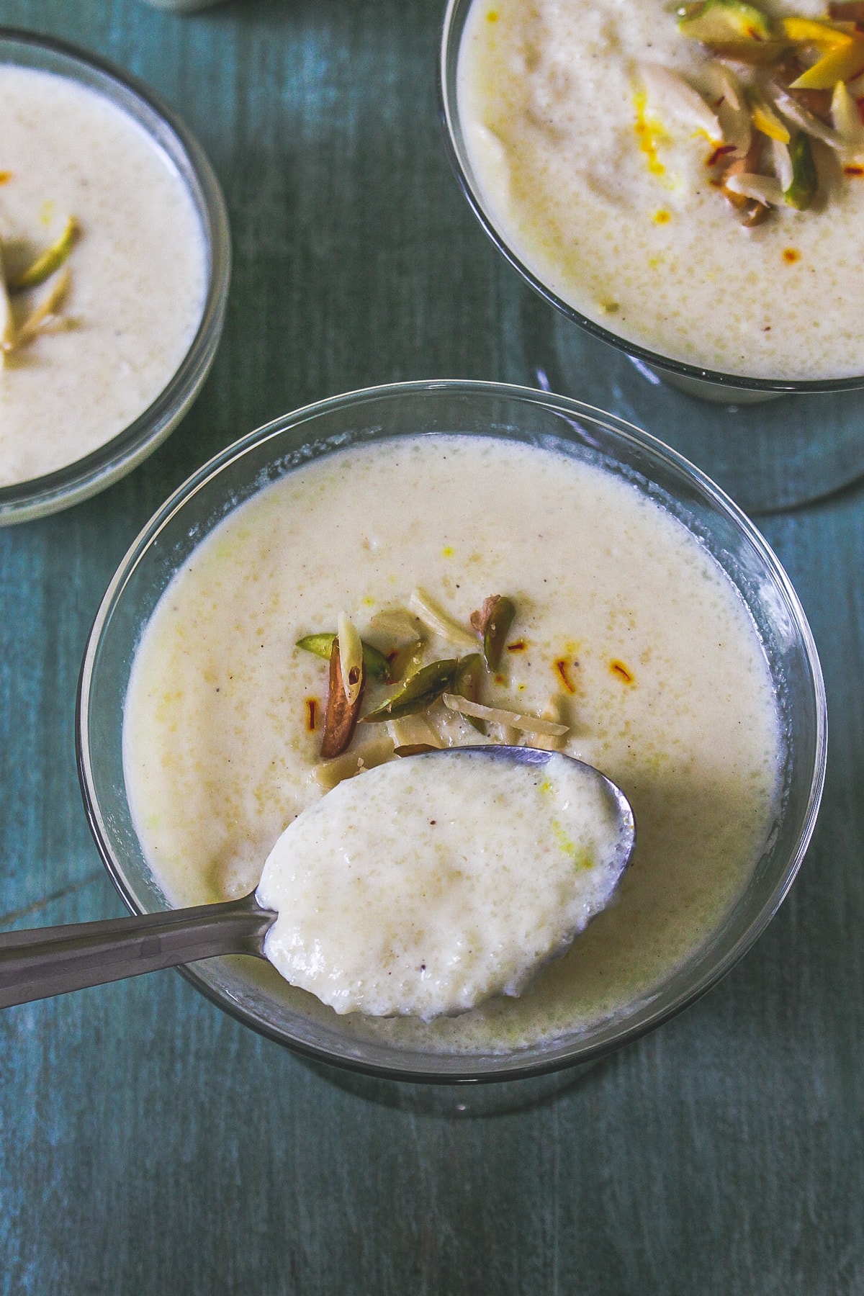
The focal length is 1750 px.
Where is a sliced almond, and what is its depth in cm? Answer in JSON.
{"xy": [731, 105], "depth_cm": 24.7}
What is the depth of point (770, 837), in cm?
23.8
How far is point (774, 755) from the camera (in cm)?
24.0
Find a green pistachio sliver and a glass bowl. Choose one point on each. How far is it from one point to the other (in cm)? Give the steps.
Green pistachio sliver: pixel (417, 693), depth ~ 23.3 cm
Glass bowl: pixel (481, 423), depth ~ 25.0 cm
Offset in the image plane ~ 3.9 cm
Depth offset = 25.0 - 23.3 = 1.7 cm
Total distance = sqrt(offset in the image plane**2 + depth offset**2) = sqrt(3.9**2 + 1.7**2) = 4.3 cm
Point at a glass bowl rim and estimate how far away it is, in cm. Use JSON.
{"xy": [619, 430], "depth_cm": 24.5}
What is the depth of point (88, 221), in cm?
27.8
